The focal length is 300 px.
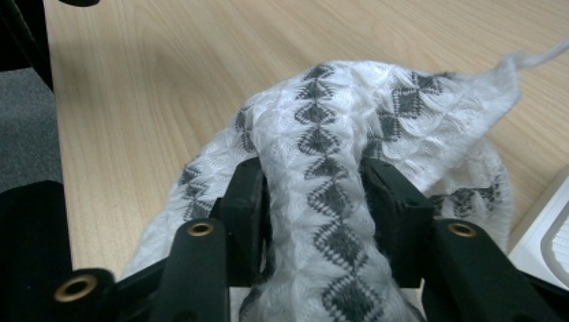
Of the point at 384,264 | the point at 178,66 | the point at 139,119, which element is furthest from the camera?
the point at 178,66

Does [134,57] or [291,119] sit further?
[134,57]

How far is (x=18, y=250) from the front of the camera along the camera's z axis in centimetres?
17.5

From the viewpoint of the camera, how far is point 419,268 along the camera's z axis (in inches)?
2.86

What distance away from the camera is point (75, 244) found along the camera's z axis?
12.7cm

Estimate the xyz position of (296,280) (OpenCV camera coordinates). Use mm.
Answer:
(3, 25, 62)

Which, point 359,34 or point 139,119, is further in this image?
point 359,34

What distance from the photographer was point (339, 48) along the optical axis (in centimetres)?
23.4

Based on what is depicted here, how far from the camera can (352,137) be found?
8.8cm

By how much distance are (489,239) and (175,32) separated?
0.248 metres

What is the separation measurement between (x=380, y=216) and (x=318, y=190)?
19 millimetres

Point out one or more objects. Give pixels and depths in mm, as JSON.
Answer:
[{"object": "cloth", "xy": [352, 113], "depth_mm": 92}]

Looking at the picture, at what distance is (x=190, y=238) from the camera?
64mm

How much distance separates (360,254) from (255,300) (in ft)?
0.096

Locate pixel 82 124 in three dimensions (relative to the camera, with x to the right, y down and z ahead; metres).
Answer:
(-0.116, -0.021, 0.169)

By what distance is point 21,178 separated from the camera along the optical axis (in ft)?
2.769

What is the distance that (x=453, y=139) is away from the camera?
97 mm

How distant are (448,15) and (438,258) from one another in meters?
0.296
